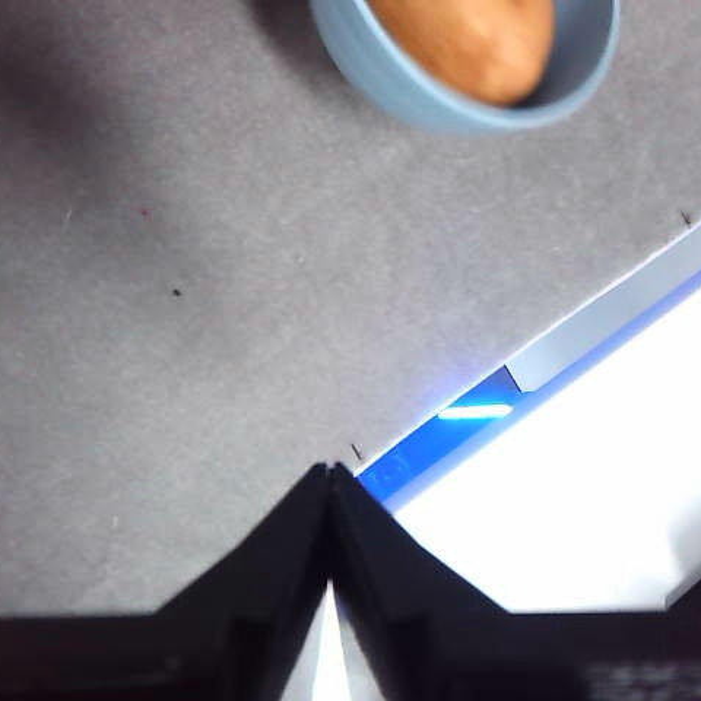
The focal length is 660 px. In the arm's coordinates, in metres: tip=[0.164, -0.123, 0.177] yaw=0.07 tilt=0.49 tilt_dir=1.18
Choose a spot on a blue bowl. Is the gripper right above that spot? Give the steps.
Blue bowl: pixel (367, 54)
Where the gripper would land: (241, 447)
Error right in the image ~ 0.037 m
Error up in the image ~ 0.145 m
Image right, in the arm's axes = (cos(yaw), sin(yaw)) = (cos(0.07), sin(0.07)) = (0.998, 0.070)
Image up, in the arm's axes = (-sin(yaw), cos(yaw)) = (-0.070, 0.998)
Move = error right * image right + error up * image up = 0.037 * (0.998, 0.070) + 0.145 * (-0.070, 0.998) = (0.027, 0.147) m
New position = tip + move = (0.164, -0.123) + (0.027, 0.147) = (0.191, 0.024) m
Length of the move = sqrt(0.027**2 + 0.147**2) = 0.149 m
Lined up (within 0.02 m)? 0.149 >= 0.02, so no
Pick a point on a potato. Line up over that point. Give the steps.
Potato: pixel (484, 47)
Where the gripper would land: (241, 447)
Error right in the image ~ 0.086 m
Error up in the image ~ 0.156 m
Image right, in the arm's axes = (cos(yaw), sin(yaw)) = (cos(0.07), sin(0.07)) = (0.998, 0.070)
Image up, in the arm's axes = (-sin(yaw), cos(yaw)) = (-0.070, 0.998)
Move = error right * image right + error up * image up = 0.086 * (0.998, 0.070) + 0.156 * (-0.070, 0.998) = (0.075, 0.162) m
New position = tip + move = (0.164, -0.123) + (0.075, 0.162) = (0.239, 0.039) m
Length of the move = sqrt(0.075**2 + 0.162**2) = 0.179 m
Lined up before the move (within 0.02 m)? 0.179 >= 0.02, so no
